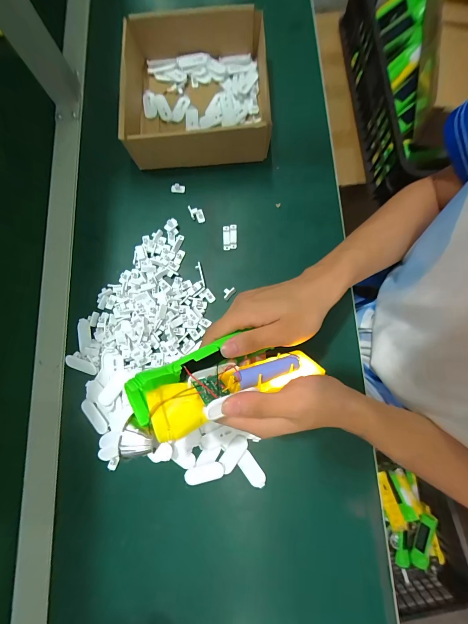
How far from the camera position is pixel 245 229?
40.6 cm

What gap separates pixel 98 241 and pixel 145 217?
0.258 feet

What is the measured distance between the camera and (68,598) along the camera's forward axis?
31.3 centimetres

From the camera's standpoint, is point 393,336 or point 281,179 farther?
point 281,179

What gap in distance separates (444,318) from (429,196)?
0.484 ft

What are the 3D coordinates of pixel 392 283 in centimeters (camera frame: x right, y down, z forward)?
(21.2, -3.8, 37.0)

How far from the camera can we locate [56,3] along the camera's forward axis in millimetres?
708

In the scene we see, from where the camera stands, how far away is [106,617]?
317mm

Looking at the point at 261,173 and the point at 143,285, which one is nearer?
the point at 143,285

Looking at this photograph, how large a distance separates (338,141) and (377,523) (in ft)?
2.57

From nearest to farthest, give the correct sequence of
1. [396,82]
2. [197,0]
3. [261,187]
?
[261,187] → [396,82] → [197,0]

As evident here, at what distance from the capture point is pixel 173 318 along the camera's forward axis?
0.37 m

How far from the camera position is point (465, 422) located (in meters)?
0.26

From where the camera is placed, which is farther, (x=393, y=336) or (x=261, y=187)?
(x=261, y=187)

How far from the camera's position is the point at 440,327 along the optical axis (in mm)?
287

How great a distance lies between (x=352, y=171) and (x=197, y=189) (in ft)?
1.56

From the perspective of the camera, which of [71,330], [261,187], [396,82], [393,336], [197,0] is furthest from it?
[197,0]

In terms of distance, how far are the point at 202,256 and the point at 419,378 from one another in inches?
12.20

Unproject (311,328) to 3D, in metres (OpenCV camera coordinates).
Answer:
(0.076, 0.016, 0.272)

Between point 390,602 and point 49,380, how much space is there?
48.5 cm

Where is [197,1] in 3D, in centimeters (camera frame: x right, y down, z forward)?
(-10.3, -87.8, 78.6)

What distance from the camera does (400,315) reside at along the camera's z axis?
33.9cm

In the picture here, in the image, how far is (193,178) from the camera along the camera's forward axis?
1.379ft
